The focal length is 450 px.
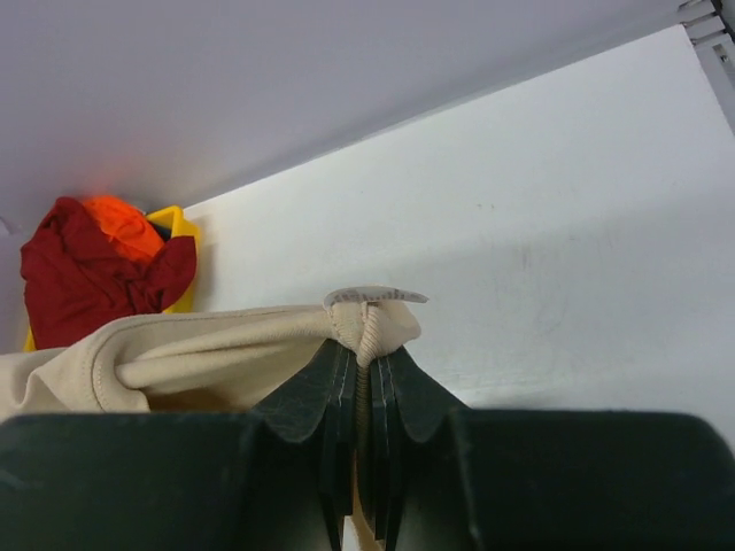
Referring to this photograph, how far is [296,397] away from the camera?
0.085 metres

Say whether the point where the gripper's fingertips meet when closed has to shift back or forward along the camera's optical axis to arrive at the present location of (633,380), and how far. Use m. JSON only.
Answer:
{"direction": "forward", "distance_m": 0.292}

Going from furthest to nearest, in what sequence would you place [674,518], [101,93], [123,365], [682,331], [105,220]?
[105,220], [101,93], [682,331], [123,365], [674,518]

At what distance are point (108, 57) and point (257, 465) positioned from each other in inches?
25.35

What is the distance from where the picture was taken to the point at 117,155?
701mm

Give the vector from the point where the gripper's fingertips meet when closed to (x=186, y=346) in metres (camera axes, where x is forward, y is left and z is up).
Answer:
(0.007, 0.059, -0.006)

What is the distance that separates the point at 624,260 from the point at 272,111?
49.2 cm

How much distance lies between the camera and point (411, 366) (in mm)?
103

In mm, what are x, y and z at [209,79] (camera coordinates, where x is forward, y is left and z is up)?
(580, 201, 251)

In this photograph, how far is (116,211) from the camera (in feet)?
2.527

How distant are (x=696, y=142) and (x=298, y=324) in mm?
537

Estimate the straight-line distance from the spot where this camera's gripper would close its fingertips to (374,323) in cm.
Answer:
3.2

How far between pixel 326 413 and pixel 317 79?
23.43 inches

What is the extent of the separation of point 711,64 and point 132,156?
30.96 inches

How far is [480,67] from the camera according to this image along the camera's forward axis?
60.5cm

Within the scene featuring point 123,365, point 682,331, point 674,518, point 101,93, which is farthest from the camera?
point 101,93

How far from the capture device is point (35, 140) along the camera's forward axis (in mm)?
652

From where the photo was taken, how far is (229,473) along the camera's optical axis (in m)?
0.030

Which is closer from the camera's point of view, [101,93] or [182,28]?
[182,28]

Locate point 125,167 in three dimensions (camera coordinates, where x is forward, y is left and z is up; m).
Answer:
(0.730, 0.389, 0.174)

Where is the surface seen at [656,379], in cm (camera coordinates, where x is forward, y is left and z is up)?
(43.3, -28.2, -10.2)

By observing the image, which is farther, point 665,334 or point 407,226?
point 407,226

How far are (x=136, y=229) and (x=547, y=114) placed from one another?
0.665 m

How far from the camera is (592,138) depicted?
53.6cm

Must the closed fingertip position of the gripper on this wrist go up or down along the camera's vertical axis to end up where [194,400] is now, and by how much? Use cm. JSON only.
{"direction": "down", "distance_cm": 2.8}

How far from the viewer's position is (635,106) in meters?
0.526
